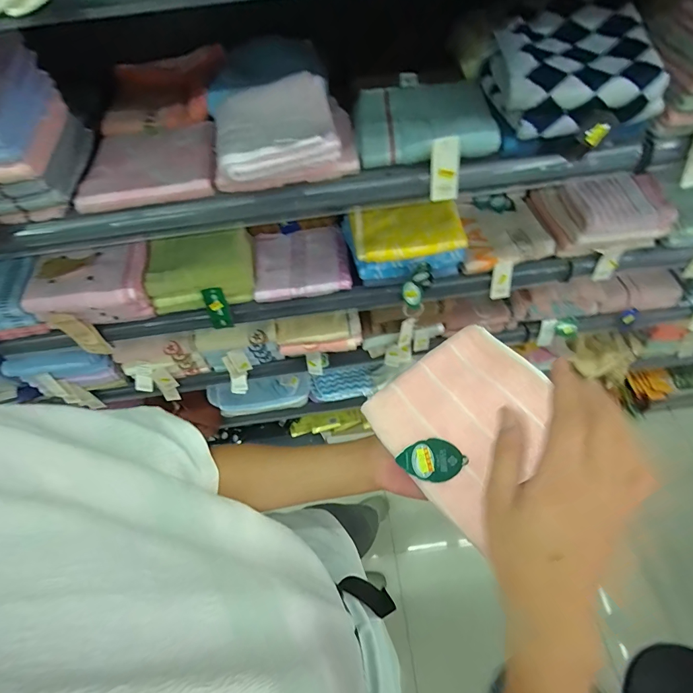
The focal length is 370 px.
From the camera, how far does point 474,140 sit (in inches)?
19.20

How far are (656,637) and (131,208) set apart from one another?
6.850 feet

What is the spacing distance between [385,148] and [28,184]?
0.450 m

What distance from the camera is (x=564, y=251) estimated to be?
0.716 m

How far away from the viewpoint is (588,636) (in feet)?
0.650

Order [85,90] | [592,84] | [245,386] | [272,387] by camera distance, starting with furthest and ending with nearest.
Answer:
1. [272,387]
2. [245,386]
3. [85,90]
4. [592,84]

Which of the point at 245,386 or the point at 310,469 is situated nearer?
the point at 310,469

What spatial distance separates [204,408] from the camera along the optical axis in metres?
1.144

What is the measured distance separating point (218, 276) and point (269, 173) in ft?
0.833

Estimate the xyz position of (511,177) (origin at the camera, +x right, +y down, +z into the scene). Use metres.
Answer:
(0.247, -0.251, 0.547)

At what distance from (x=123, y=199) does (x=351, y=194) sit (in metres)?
0.310

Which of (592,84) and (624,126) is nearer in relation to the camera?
(592,84)

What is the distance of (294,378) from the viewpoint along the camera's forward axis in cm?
110.6

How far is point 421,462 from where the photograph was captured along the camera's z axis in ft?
1.124

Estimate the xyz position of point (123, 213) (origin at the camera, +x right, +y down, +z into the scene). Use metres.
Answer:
(-0.306, -0.183, 0.504)

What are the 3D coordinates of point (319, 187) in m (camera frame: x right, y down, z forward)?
(-0.038, -0.225, 0.520)

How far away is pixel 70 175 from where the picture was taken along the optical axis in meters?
0.479

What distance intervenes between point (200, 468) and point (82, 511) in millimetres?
165

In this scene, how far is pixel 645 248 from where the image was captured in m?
0.734

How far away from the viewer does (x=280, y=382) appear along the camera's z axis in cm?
109.7

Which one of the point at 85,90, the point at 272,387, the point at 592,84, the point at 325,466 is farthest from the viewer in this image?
the point at 272,387

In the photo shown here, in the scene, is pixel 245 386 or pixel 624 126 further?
pixel 245 386

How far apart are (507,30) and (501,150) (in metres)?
0.137
